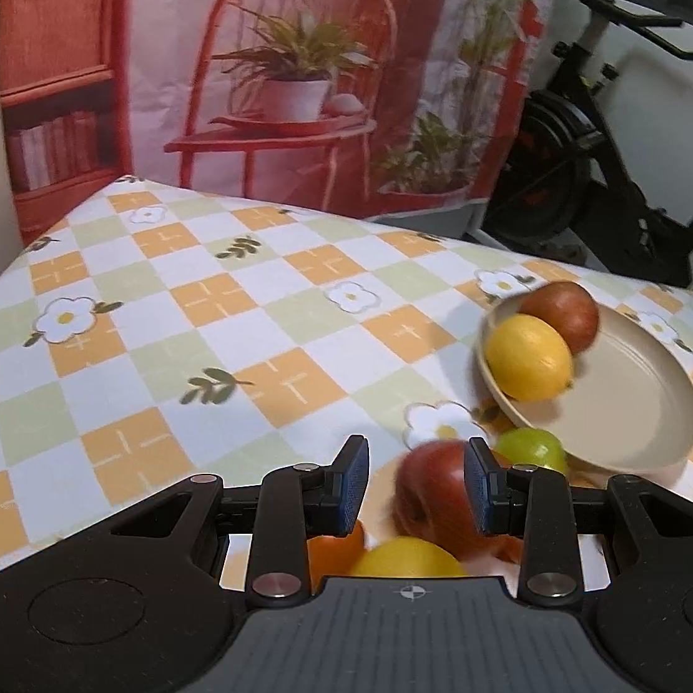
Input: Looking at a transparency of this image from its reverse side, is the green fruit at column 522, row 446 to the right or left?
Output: left
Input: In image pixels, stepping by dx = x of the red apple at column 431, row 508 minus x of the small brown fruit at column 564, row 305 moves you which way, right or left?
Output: left
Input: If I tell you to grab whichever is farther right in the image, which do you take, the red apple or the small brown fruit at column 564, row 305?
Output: the small brown fruit
